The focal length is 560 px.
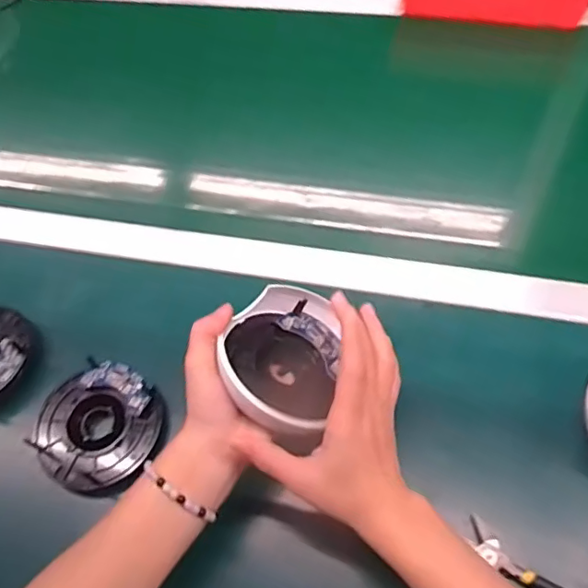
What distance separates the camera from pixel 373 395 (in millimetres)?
360

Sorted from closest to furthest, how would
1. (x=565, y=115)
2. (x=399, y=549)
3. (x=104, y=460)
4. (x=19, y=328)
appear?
(x=399, y=549), (x=104, y=460), (x=19, y=328), (x=565, y=115)

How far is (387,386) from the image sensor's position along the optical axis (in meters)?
0.375

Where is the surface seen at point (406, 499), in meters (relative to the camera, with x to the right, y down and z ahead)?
(0.073, 0.132, 0.363)

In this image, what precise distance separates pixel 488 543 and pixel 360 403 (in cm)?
15.3

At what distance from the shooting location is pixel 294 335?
43.6 cm

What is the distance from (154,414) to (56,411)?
3.35 inches

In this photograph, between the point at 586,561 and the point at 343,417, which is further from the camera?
the point at 586,561

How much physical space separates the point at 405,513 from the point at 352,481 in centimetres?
4.0

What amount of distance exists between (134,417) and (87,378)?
5.5 cm

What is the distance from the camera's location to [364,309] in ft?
1.296

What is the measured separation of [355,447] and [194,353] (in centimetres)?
12.1

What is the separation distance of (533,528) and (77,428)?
0.365m

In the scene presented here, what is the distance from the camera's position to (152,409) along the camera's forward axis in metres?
0.463

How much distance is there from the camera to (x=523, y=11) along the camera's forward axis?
2.362 ft

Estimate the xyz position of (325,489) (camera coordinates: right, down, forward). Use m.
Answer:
(0.020, 0.123, 0.354)

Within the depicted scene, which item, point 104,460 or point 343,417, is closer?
point 343,417

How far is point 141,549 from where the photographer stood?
1.137 feet

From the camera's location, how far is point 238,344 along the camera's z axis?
427 mm

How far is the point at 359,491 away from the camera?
35.2cm

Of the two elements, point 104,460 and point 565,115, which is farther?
point 565,115

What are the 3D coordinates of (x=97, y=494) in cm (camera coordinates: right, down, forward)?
(-15.5, 15.8, 44.3)

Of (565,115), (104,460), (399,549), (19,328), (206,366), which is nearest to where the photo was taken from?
(399,549)
